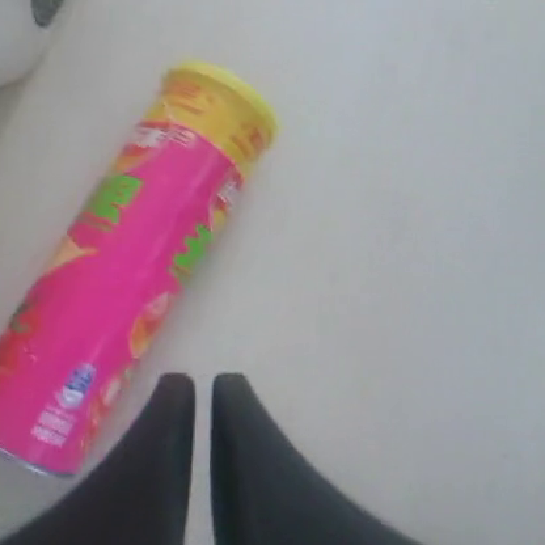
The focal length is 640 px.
Query: Please work out how wide the pink tube is. Roughly is fine. Say it as you would aloud.
Result: Six centimetres
Query: Measure longest side of the pink tube. Roughly is fine. Say it as you would aloud.
Result: Nineteen centimetres
